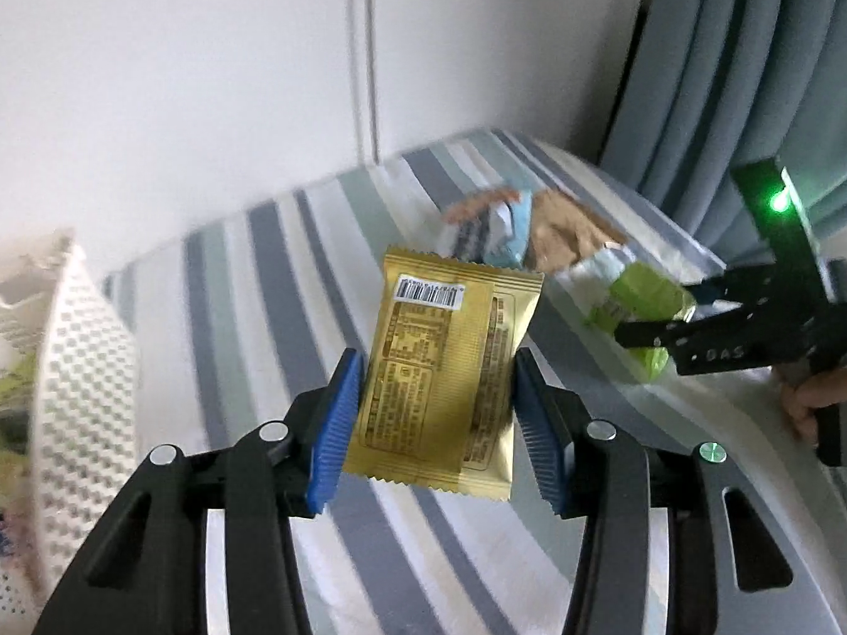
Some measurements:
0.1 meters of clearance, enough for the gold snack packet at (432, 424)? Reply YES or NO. YES
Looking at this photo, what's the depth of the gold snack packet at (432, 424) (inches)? 4.1 inches
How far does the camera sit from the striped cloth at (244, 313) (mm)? 257 millimeters
